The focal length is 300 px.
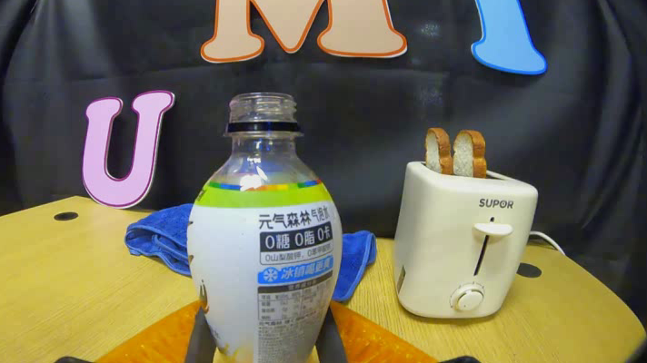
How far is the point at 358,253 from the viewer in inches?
15.80

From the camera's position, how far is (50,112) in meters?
0.555

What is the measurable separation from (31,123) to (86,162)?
0.927ft

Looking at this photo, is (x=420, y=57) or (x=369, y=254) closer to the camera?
(x=369, y=254)

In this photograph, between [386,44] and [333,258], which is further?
[386,44]

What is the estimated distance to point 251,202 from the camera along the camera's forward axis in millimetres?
90

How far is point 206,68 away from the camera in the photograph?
1.720 feet

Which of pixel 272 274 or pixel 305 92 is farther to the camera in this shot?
pixel 305 92

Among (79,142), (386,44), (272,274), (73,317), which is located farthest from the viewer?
(79,142)

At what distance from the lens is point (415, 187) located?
0.324m

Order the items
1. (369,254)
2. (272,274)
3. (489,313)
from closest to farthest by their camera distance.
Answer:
1. (272,274)
2. (489,313)
3. (369,254)

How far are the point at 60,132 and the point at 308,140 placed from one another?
0.733m

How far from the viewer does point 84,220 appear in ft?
1.480

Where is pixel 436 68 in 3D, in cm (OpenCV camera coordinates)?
(23.1, -24.5, 50.2)

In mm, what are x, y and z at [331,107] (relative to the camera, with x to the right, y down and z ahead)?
(18, -156, 528)

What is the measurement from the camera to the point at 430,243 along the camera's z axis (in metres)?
0.258

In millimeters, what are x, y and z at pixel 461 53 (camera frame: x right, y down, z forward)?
(290, -283, 489)

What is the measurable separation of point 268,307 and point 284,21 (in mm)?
545

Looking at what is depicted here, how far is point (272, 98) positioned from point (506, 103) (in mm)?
593

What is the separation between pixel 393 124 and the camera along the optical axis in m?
0.535

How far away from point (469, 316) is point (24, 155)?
1109 millimetres

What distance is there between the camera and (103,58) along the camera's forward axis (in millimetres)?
552

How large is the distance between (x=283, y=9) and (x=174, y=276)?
21.46 inches
